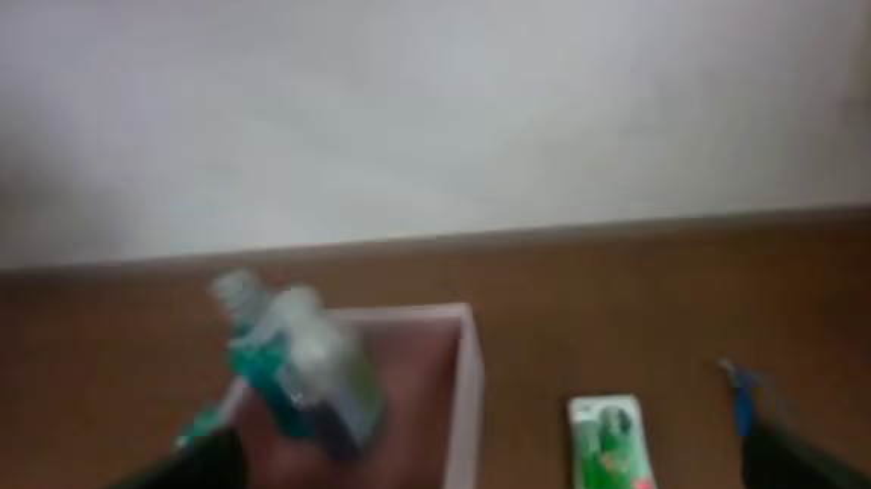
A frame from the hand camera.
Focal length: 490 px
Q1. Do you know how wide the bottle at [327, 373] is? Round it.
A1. About 7 cm

